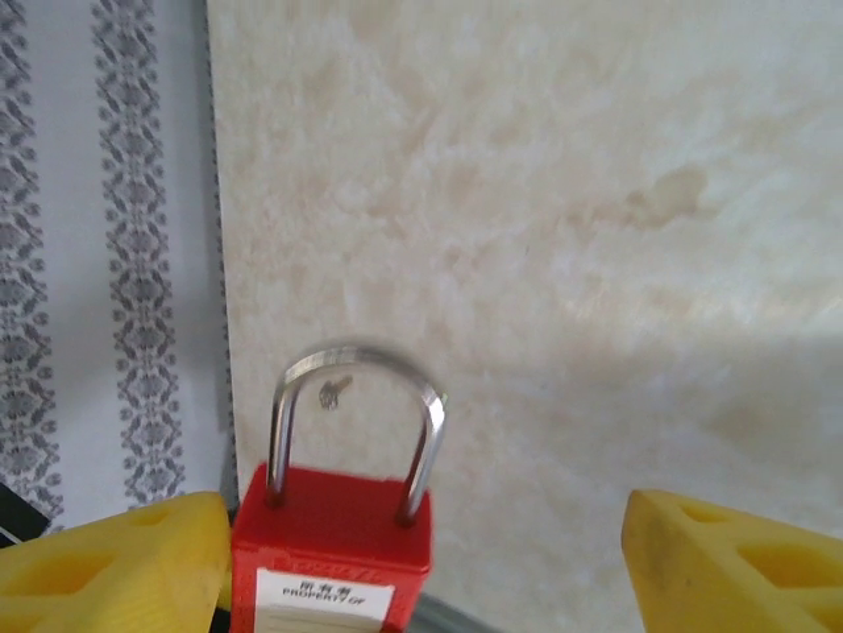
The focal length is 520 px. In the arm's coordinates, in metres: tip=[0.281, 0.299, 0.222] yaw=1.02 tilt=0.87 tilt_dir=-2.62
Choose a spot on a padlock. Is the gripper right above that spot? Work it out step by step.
Padlock: at (332, 547)
Spot straight below the gripper: (750, 372)
Error right in the picture ≈ -0.012 m
Error up in the picture ≈ -0.006 m
Picture right, in the arm's axes = (cos(yaw), sin(yaw)) = (cos(1.02), sin(1.02)) = (0.523, 0.852)
Picture up, in the arm's axes = (-sin(yaw), cos(yaw)) = (-0.852, 0.523)
Move = error right × picture right + error up × picture up = -0.012 × (0.523, 0.852) + (-0.006) × (-0.852, 0.523) = (-0.001, -0.013) m
Goal = tip + move = (0.281, 0.299) + (-0.001, -0.013) = (0.280, 0.286) m
Length of the move = √((-0.001)² + (-0.013)²) = 0.013 m
Lined up (within 0.02 m)? 0.013 < 0.02, so yes
